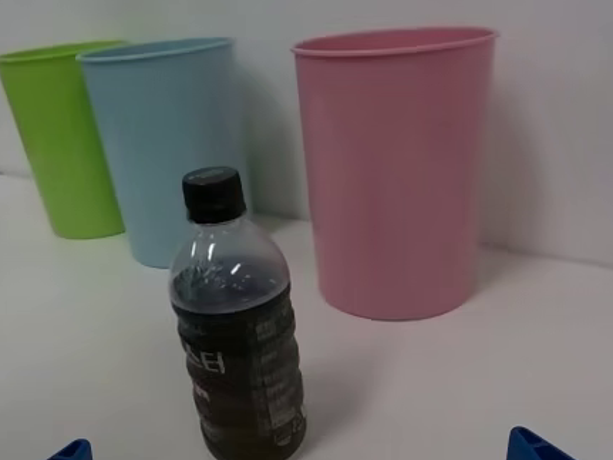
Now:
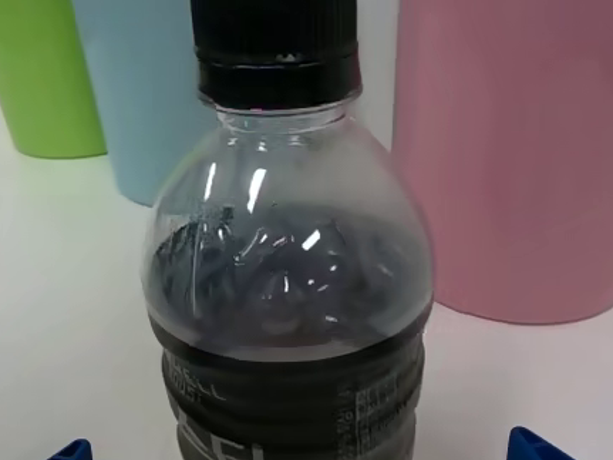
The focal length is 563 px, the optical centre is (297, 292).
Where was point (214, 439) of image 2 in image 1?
[201, 354]
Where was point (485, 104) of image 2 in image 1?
[352, 192]
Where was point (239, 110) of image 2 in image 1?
[202, 224]
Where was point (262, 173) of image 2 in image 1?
[213, 245]
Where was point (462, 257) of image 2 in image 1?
[356, 282]
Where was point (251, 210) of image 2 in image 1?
[209, 258]
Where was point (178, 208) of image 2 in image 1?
[181, 263]
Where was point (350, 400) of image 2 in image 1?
[253, 330]
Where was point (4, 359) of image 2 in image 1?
[75, 366]
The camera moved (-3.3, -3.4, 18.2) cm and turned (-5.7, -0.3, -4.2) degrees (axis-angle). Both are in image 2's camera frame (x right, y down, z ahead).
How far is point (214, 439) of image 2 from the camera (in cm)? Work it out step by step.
Same point in image 1: (201, 354)
Lens distortion: small
With the camera's turn undone = (201, 354) rotated by (5.7, 0.3, 4.2) degrees = (202, 291)
Shift in y = 291 − 439 = -148 px
Pixels from centre = 291 − 292 = -1 px
Depth = (focal length × move down − pixels from centre × move ahead) ÷ shift = (563 × (-3.4) − (-1) × 18.2) ÷ (-148) = (-1914.2 − (-18.2)) ÷ (-148) = -1896 ÷ (-148) = 12.8 cm
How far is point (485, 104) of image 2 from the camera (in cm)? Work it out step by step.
Same point in image 1: (352, 192)
Lens distortion: small
With the camera's turn undone = (352, 192) rotated by (5.7, 0.3, 4.2) degrees = (366, 138)
Shift in x = 366 − 485 = -119 px
Pixels from centre = 366 − 297 = 69 px
Depth = (focal length × move right − pixels from centre × move ahead) ÷ shift = (563 × (-3.3) − 69 × 18.2) ÷ (-119) = (-1857.9 − 1255.8) ÷ (-119) = -3113.7 ÷ (-119) = 26.2 cm
